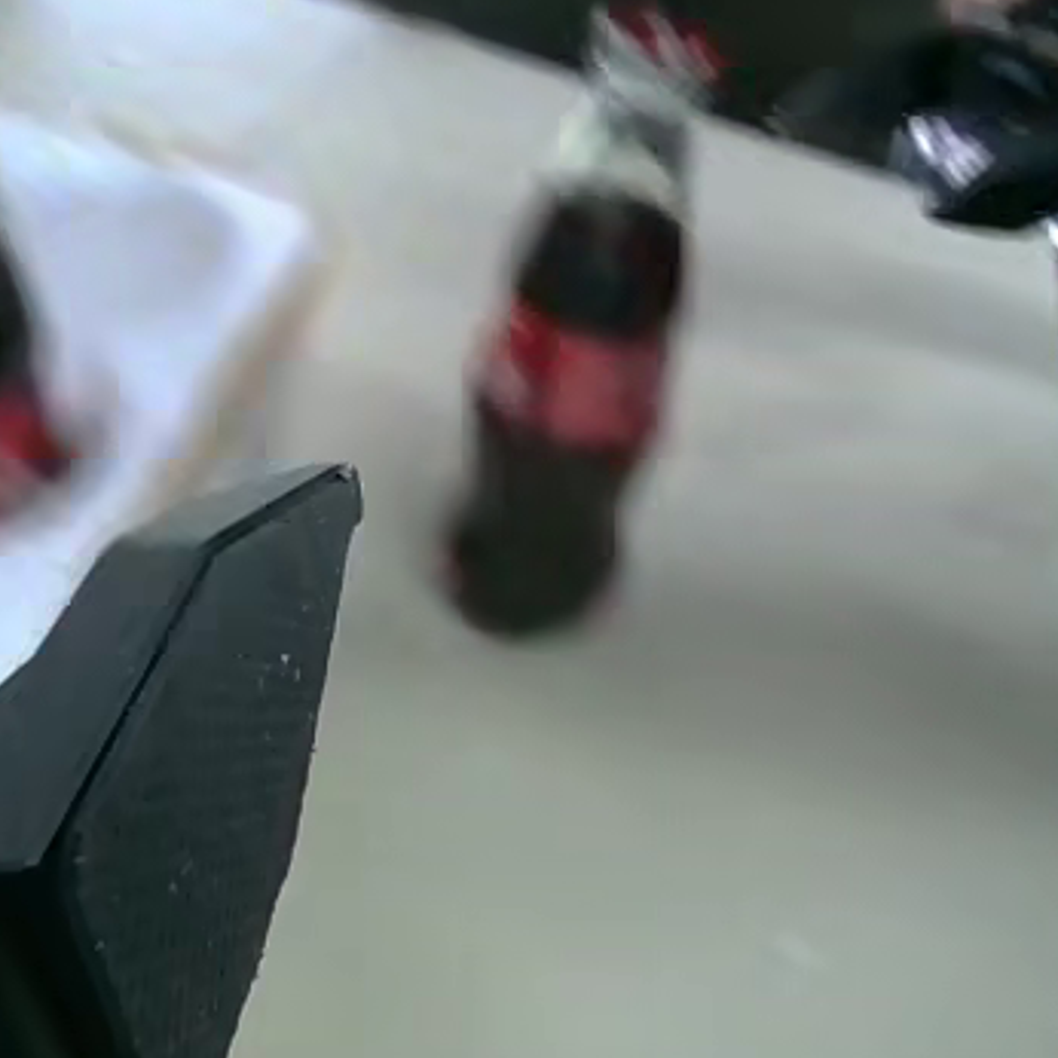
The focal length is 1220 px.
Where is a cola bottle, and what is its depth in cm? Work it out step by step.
Location: (573, 365)
Opposite edges: (506, 310), (672, 339)
Apparent size = √((672 − 506)² + (339 − 310)²) = 169 px
True size ≈ 4.2 cm
Distance = focal length × true size / apparent size = 1220 × 4.2 / 169 = 30.3 cm
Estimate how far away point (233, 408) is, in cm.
26.3
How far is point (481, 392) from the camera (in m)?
0.319
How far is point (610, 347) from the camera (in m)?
0.301
